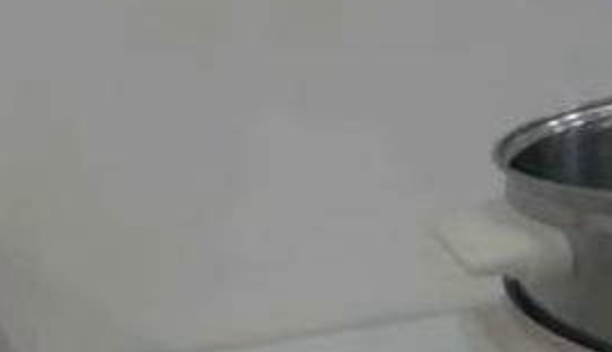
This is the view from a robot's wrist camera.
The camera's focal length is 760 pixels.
Along the camera's viewing axis, the spot at (380,67) is 0.726 metres out.
The image puts the spot at (195,209) at a depth of 0.740 metres.
The distance between the lens and the spot at (149,346) is 0.757 metres.
Looking through the camera, the spot at (592,28) is about 0.726 metres away.
The camera sees the spot at (439,293) at a depth of 0.754 metres.
From the viewpoint of this photo, the spot at (300,108) is 0.729 metres away.
